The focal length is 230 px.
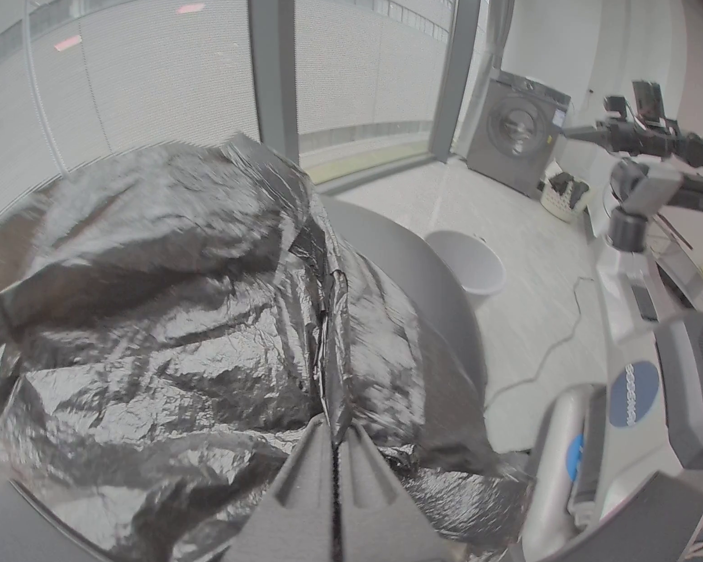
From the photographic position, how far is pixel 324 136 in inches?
44.38

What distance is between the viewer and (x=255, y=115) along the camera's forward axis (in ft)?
2.446

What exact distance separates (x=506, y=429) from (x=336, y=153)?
4.746ft

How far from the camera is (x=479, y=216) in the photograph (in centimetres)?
121.7

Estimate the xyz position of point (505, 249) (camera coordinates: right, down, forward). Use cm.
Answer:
(74.4, -15.6, 102.5)

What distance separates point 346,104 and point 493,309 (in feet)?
3.921

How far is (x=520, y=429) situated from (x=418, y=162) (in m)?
1.754

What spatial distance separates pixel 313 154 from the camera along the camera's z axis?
3.792 ft

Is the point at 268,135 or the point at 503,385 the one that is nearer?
the point at 503,385

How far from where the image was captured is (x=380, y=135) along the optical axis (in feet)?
4.678

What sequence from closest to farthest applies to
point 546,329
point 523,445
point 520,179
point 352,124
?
1. point 523,445
2. point 546,329
3. point 352,124
4. point 520,179

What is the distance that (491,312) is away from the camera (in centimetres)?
74.0

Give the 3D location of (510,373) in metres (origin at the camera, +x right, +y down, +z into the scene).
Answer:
(0.471, 0.263, 0.586)

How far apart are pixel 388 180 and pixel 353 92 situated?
0.540 meters

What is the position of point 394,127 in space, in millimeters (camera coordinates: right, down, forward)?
(311, -1059, 1454)

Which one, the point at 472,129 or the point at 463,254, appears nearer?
the point at 463,254

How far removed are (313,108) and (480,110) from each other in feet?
4.820

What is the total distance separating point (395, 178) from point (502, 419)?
1341 millimetres

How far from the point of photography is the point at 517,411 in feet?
1.668

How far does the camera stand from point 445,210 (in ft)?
3.923

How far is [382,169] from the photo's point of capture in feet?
4.825

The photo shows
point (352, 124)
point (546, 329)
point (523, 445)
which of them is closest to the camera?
point (523, 445)

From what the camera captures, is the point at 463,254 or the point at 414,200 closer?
the point at 463,254
